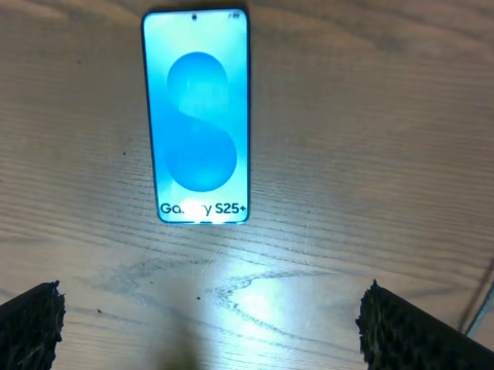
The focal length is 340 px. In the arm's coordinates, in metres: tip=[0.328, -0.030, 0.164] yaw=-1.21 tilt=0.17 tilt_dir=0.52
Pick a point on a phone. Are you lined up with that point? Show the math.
Phone: at (197, 62)
Going straight down, the gripper lands at: (219, 167)
Gap right in the image ~ -0.017 m
Gap up in the image ~ 0.076 m
Image right, in the arm's axes = (cos(yaw), sin(yaw)) = (cos(-1.21), sin(-1.21)) = (0.353, -0.936)
Image up, in the arm's axes = (-sin(yaw), cos(yaw)) = (0.936, 0.353)
Move = gap right * image right + gap up * image up = -0.017 * (0.353, -0.936) + 0.076 * (0.936, 0.353) = (0.065, 0.043) m
Goal = tip + move = (0.328, -0.030) + (0.065, 0.043) = (0.393, 0.013) m
Distance to move = sqrt(0.065**2 + 0.043**2) = 0.078 m
Lined up (within 0.02 m)? 0.078 >= 0.02, so no
